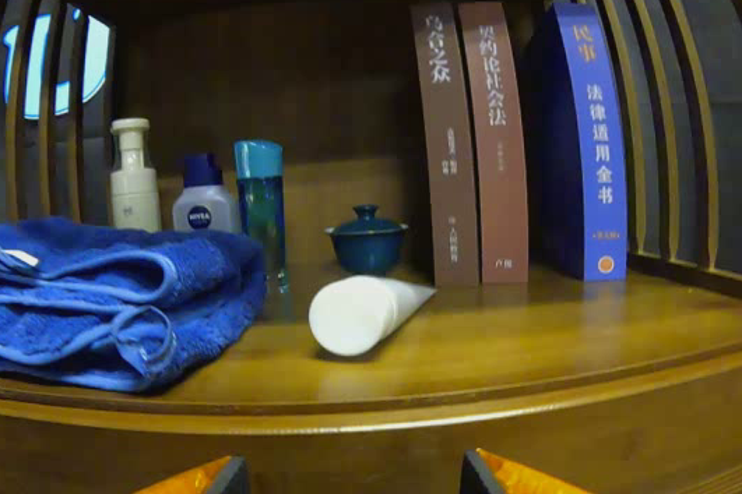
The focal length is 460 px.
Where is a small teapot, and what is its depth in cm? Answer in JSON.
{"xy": [368, 242], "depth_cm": 38.7}
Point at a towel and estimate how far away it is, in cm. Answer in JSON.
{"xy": [88, 303], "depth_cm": 18.1}
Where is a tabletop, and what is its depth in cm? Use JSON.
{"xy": [565, 337], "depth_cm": 21.4}
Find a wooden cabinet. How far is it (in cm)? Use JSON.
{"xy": [341, 441], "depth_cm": 15.0}
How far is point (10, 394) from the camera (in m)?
0.17
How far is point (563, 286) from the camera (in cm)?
32.0
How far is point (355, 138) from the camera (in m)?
0.48
